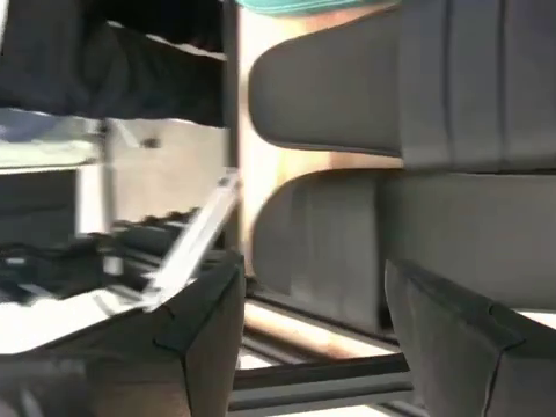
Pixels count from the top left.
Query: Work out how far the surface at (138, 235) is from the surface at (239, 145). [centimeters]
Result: 21.0
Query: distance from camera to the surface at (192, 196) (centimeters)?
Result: 168.7
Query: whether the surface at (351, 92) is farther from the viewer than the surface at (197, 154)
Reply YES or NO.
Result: NO.
